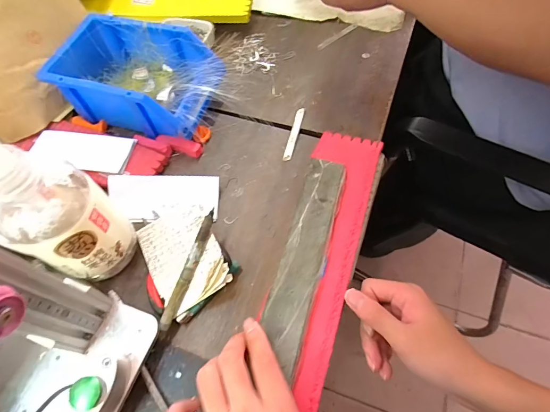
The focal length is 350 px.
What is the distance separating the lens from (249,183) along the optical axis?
40.2 cm

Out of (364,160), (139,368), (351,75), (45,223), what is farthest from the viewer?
(351,75)

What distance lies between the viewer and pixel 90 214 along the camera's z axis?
0.282m

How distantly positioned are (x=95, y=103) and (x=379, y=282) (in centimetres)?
37.9

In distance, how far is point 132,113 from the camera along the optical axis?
1.315 feet

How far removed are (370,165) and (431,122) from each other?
15.4cm

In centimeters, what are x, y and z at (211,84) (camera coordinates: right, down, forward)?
(-7.7, -14.7, 42.4)

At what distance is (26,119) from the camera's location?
1.366 ft

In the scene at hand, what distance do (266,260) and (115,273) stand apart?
152mm

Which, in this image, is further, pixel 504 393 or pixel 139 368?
pixel 139 368

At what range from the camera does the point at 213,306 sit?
337 mm

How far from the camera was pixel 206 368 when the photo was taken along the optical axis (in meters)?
0.264

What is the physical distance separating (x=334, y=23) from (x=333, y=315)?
43.3cm

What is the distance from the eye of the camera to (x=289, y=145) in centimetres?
42.2

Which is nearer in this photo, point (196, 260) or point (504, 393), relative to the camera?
point (504, 393)

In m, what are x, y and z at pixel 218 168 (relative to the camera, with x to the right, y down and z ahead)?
(-0.066, -0.045, 0.412)

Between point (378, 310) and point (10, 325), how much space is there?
26.2cm

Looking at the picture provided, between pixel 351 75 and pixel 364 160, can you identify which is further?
pixel 351 75

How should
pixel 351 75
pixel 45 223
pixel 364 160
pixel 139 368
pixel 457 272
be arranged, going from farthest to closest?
1. pixel 457 272
2. pixel 351 75
3. pixel 364 160
4. pixel 139 368
5. pixel 45 223

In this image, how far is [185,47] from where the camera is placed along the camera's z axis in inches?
17.06

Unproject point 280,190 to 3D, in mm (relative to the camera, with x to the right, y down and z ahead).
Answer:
(6, -18, 395)

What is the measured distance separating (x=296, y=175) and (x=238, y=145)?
0.272 feet

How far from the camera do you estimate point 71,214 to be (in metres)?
0.265
